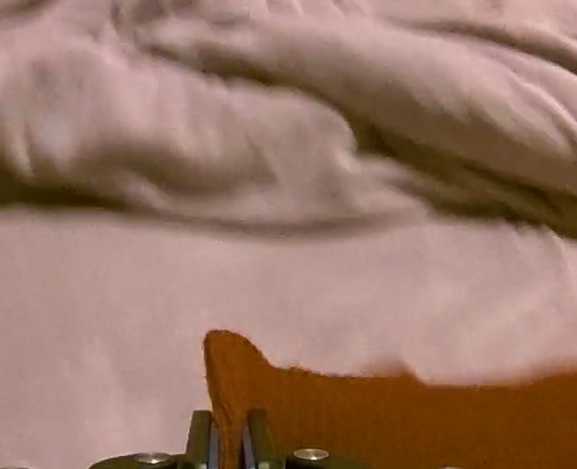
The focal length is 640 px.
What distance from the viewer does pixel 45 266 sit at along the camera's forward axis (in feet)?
1.435

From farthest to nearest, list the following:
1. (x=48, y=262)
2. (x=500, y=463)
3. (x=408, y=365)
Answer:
(x=48, y=262) → (x=408, y=365) → (x=500, y=463)

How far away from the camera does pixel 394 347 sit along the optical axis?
15.28 inches

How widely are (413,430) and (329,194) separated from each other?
24.3 cm

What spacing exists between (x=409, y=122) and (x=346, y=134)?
0.051 m

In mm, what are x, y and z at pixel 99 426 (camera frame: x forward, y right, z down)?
(318, -99, 101)

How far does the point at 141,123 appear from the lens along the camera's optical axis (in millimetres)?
484

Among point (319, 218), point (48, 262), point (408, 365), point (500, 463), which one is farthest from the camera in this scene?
point (319, 218)

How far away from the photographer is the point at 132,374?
354 mm

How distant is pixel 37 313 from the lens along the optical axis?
15.53 inches

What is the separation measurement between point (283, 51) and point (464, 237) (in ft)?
0.680

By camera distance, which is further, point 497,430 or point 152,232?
point 152,232

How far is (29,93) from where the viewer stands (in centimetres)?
47.5

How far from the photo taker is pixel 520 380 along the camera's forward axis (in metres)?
0.349

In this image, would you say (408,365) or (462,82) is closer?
(408,365)

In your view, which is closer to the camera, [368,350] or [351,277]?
[368,350]

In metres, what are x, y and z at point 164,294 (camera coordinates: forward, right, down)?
(0.421, -0.082, 0.040)

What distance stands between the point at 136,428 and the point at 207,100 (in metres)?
0.279

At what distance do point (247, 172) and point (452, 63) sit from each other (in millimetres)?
190

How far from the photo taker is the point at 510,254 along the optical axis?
0.481m

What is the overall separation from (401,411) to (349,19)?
1.145ft

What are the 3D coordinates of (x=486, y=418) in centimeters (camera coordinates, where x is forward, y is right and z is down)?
(30.4, 10.1, 9.1)

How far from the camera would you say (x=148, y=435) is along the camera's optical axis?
317mm
